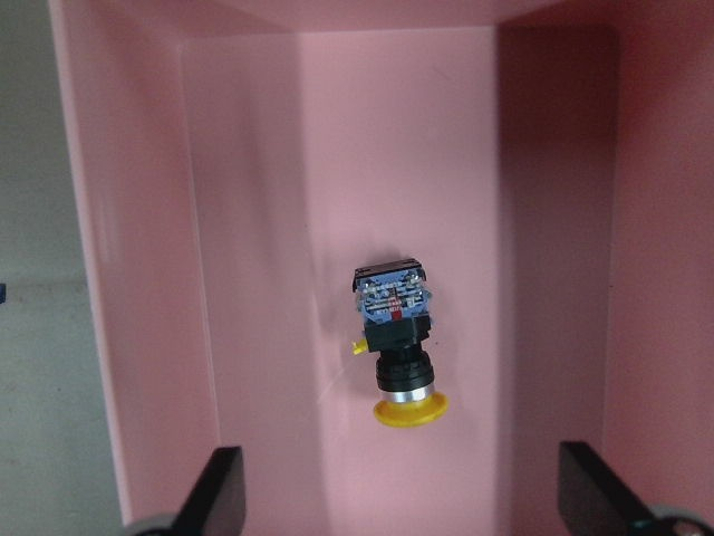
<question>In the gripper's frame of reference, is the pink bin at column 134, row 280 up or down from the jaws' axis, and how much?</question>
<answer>Up 49mm.</answer>
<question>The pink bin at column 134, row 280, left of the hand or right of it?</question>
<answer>left</answer>
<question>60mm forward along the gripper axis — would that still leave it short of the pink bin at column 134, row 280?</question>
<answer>Nope.</answer>
